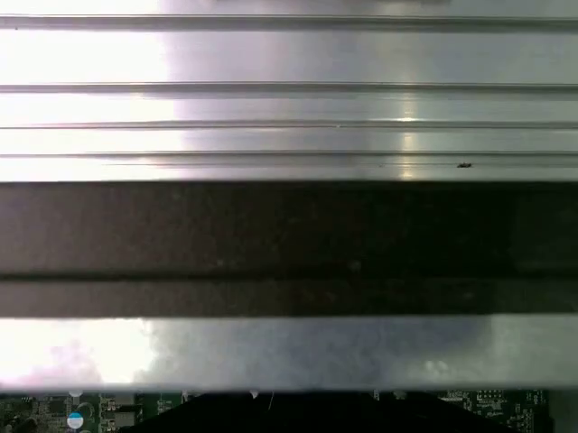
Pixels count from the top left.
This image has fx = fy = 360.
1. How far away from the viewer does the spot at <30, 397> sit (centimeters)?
The depth is 18cm.
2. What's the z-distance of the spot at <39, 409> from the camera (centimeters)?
Depth: 18cm.
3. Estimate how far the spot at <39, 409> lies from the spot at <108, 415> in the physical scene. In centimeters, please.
I get 3cm.
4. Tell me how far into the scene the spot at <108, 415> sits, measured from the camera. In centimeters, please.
18cm or so.
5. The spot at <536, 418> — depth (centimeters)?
Somewhere near 18cm.
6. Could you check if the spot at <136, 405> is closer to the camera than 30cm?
yes
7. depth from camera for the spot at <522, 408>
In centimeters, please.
Close to 18cm.
